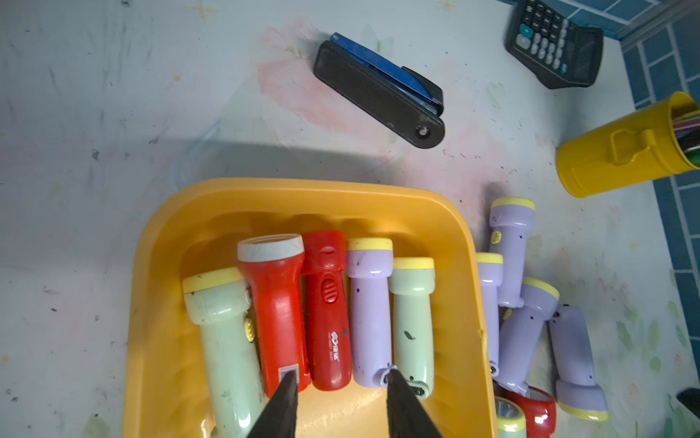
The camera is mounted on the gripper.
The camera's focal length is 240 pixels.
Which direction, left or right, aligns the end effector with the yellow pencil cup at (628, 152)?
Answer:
Should be right.
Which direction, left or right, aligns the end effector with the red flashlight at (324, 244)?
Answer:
Should be left.
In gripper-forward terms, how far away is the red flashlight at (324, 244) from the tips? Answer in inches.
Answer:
The red flashlight at (324, 244): 4 in.
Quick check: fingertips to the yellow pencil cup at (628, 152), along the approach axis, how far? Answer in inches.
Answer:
Around 10 in to go.
